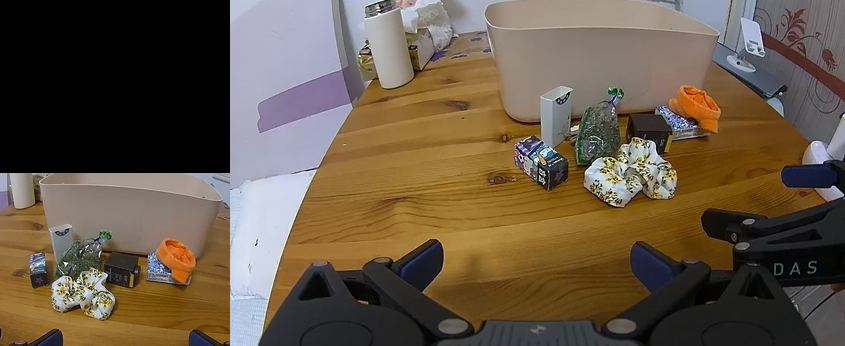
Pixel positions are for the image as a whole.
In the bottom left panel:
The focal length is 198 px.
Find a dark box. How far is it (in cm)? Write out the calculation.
Position in the image: (122, 272)
Edge pixels: (103, 264), (139, 274)
Span in the image = sqrt((139 - 103)**2 + (274 - 264)**2) = 37 px
Actual span ~ 5.1 cm
Distance from the camera = focal length * actual span / span in the image = 198 * 5.1 / 37 = 27.3 cm
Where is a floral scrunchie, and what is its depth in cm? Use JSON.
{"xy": [82, 296], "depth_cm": 22.3}
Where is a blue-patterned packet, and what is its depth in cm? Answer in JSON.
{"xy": [157, 271], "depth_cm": 27.6}
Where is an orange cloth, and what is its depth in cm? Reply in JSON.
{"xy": [176, 257], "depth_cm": 27.1}
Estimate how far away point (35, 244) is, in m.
0.341
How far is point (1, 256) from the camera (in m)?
0.310
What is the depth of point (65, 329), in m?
0.216
